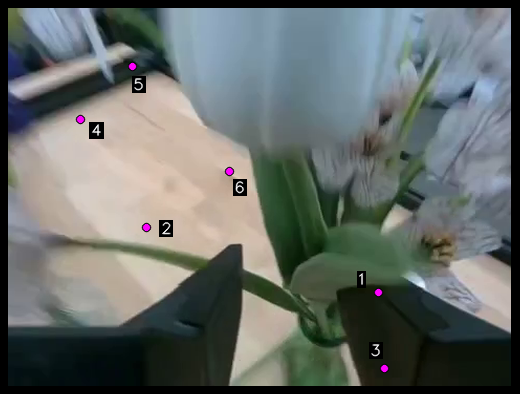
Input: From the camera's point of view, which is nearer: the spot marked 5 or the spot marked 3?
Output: The spot marked 3.
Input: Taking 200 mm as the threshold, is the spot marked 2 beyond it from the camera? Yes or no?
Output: Yes.
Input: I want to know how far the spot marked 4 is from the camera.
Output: About 608 mm.
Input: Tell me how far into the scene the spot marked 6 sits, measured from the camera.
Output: About 498 mm.
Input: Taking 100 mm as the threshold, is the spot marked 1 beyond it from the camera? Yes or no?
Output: No.
